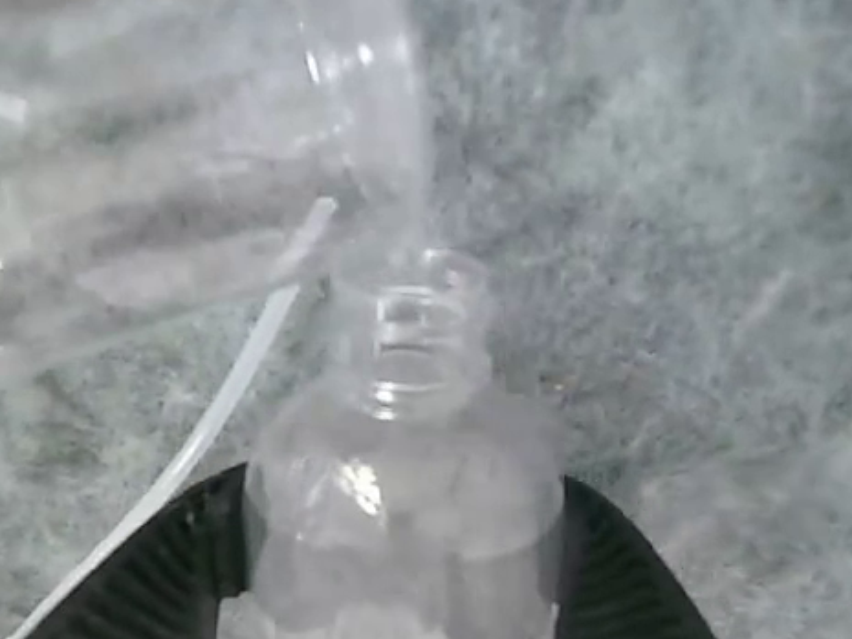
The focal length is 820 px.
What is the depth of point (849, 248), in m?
0.12
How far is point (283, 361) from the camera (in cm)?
12.5
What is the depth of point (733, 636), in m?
0.15
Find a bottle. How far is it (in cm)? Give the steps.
Position in the image: (405, 487)
Opposite edges: (248, 526), (557, 526)
Size in pixels = 557 - 248 = 309 px
Actual size ≈ 4.5 cm
Depth = focal length × actual size / size in pixels = 820 × 4.5 / 309 = 11.9 cm
